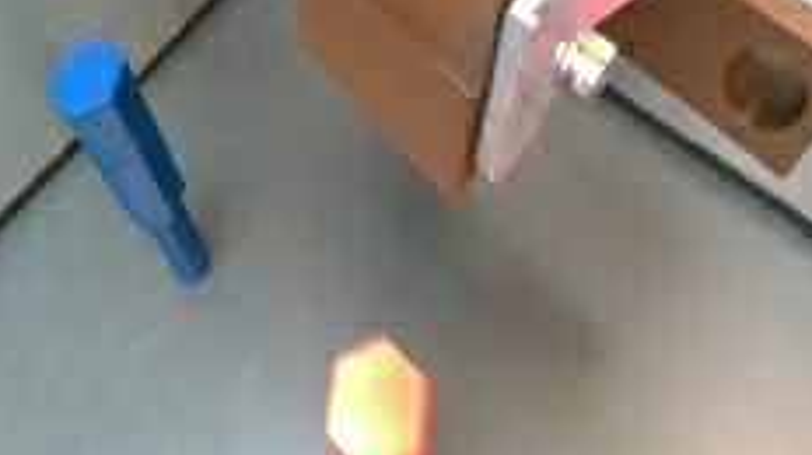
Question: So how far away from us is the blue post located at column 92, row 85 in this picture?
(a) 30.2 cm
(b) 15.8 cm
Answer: b

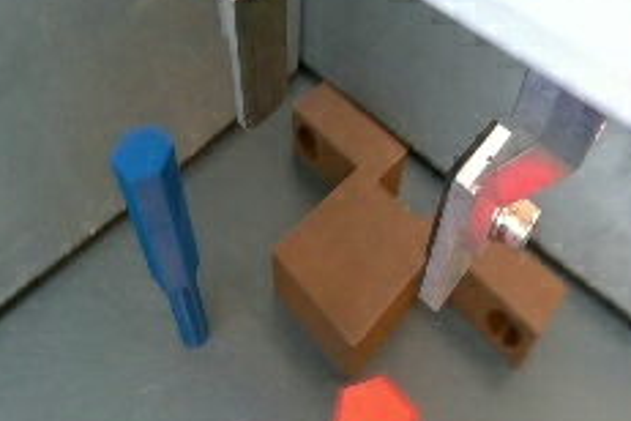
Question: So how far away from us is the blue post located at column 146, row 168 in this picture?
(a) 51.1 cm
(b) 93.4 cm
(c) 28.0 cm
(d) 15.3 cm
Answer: d

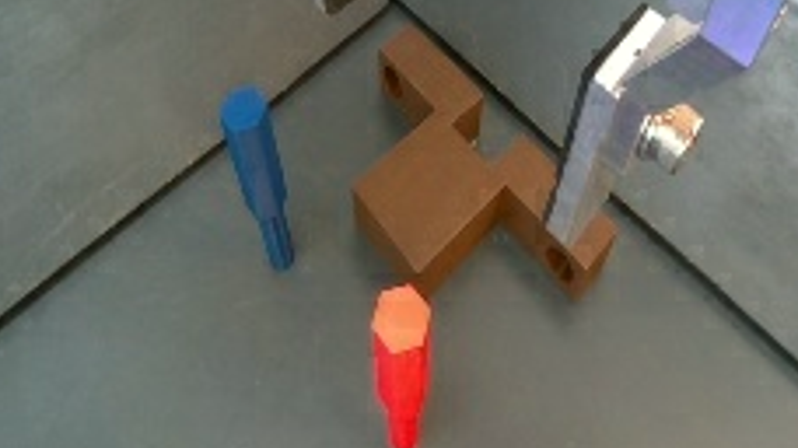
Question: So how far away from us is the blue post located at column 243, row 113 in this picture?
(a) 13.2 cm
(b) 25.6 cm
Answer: b

